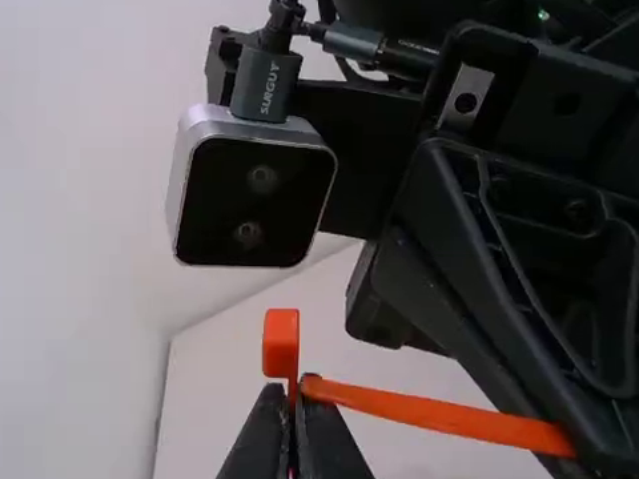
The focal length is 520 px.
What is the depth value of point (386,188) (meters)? 0.169m.
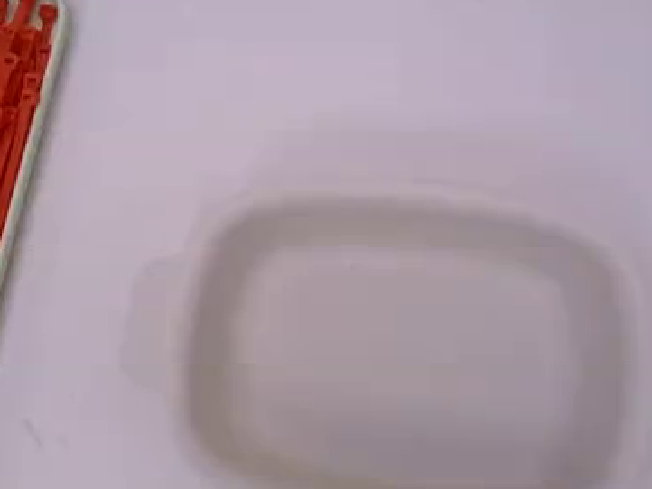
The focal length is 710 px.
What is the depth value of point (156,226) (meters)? 0.360m.
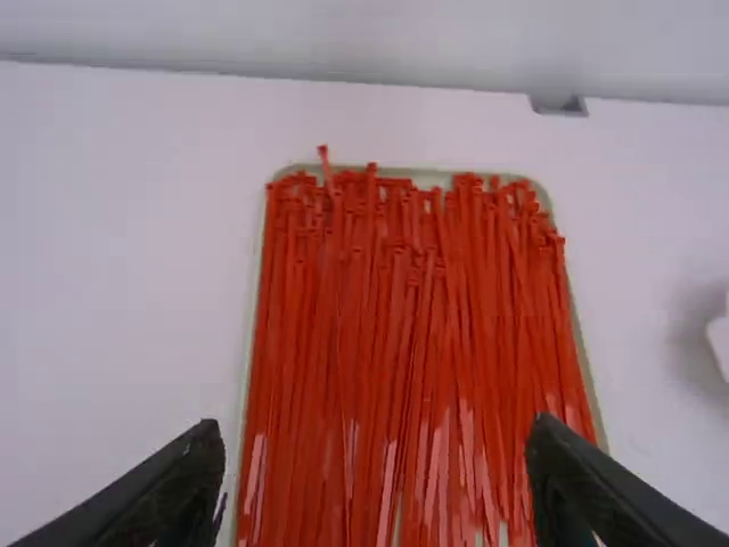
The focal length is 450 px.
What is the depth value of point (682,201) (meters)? 0.450m.
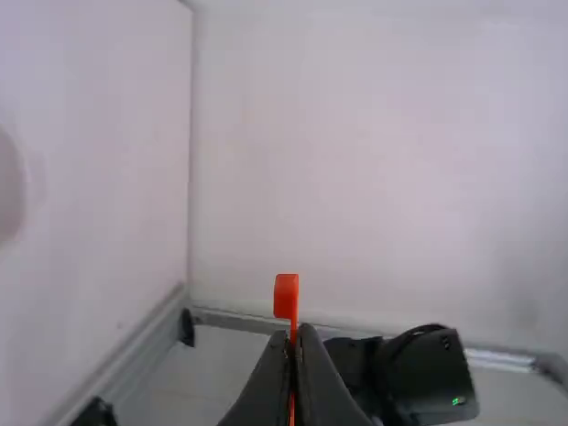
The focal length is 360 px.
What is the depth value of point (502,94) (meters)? 0.796m.
